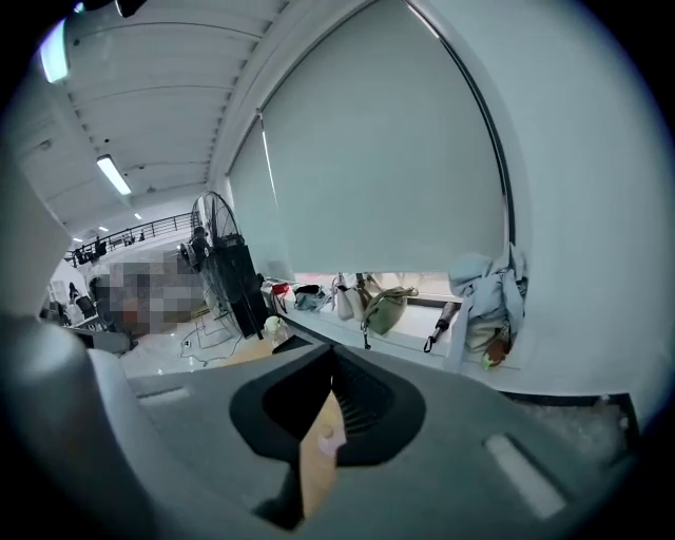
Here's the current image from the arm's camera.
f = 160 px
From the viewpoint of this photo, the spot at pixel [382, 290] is 105 centimeters away.
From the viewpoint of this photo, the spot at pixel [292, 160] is 120 centimeters away.
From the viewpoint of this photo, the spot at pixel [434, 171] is 63 centimeters away.
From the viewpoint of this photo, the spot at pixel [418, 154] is 65 centimeters away.
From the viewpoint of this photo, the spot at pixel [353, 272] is 117 centimeters away.
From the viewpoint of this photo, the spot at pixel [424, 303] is 94 centimeters away.
